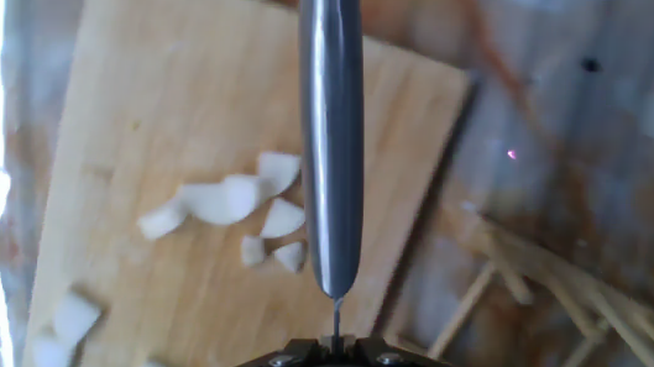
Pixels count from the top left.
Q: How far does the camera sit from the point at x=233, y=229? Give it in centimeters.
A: 37.2
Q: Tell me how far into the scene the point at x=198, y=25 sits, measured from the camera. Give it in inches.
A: 13.4
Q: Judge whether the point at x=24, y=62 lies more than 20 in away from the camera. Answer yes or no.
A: No.
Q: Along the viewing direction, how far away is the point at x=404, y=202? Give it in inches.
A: 14.4
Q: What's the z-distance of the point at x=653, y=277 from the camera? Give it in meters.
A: 0.393
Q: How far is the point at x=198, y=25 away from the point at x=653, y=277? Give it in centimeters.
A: 35.4
